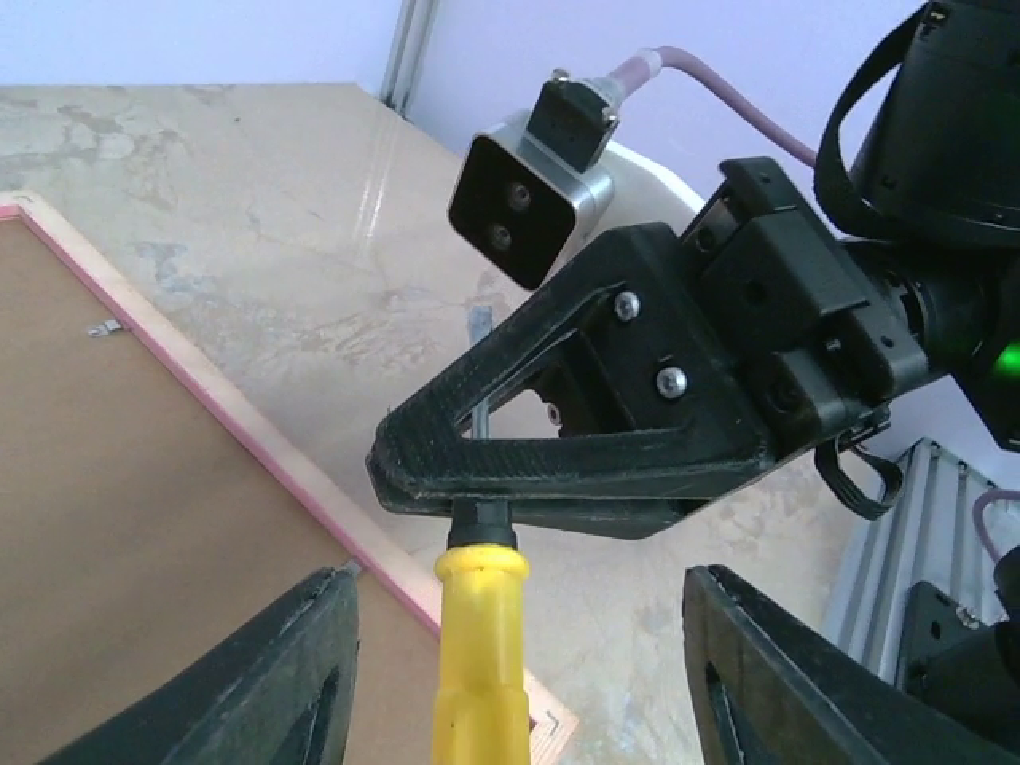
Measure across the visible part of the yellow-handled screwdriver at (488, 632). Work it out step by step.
Actual size ≈ 1.5 cm
Opposite edges: (442, 632), (521, 632)
Size in the image = 521 − 442 = 79 px
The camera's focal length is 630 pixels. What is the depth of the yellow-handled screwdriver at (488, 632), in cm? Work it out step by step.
Depth = focal length × actual size / size in the image = 630 × 1.5 / 79 = 12.0 cm
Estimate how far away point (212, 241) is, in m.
0.437
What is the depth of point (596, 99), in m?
0.176
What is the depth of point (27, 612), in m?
0.228
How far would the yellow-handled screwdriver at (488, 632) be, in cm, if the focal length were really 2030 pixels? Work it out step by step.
Depth = focal length × actual size / size in the image = 2030 × 1.5 / 79 = 38.5 cm
